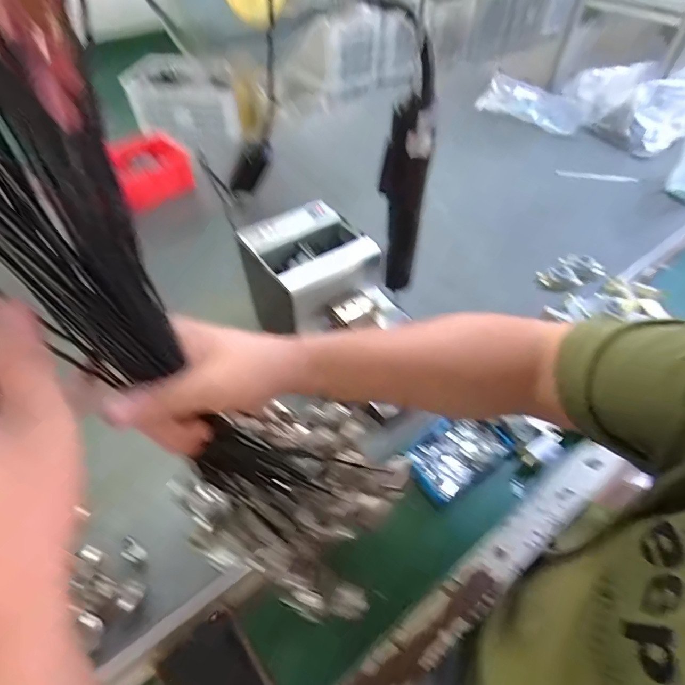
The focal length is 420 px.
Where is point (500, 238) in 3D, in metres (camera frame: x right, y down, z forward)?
(0.461, -0.304, 1.223)

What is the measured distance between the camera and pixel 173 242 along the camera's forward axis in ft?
2.666

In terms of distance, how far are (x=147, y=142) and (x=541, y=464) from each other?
860 mm

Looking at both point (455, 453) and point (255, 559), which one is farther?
point (455, 453)

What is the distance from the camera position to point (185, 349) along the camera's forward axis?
0.247 metres

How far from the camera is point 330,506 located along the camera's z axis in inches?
14.10

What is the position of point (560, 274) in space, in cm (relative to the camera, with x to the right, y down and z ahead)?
(32.6, -10.2, 62.7)

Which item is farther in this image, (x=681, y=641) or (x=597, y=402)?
(x=597, y=402)

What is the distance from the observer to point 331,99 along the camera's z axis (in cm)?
203.2

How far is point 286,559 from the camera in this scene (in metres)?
0.337

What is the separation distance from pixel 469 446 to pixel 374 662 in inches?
9.28

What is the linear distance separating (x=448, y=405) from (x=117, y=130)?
2.029 meters

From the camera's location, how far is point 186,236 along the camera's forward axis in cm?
81.9

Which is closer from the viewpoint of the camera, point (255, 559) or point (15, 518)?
point (15, 518)

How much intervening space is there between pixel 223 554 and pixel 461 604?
23.3 centimetres

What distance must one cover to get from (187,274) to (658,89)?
108.6 cm

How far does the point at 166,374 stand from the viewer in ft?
0.777

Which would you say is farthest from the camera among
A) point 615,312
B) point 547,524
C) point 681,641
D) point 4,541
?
point 615,312

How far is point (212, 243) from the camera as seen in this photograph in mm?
843

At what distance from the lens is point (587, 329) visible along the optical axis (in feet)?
1.005

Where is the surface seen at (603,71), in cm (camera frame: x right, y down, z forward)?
(62.5, -64.9, 100.1)

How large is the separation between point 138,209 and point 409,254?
1.903ft

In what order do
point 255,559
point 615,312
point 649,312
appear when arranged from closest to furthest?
point 255,559
point 615,312
point 649,312
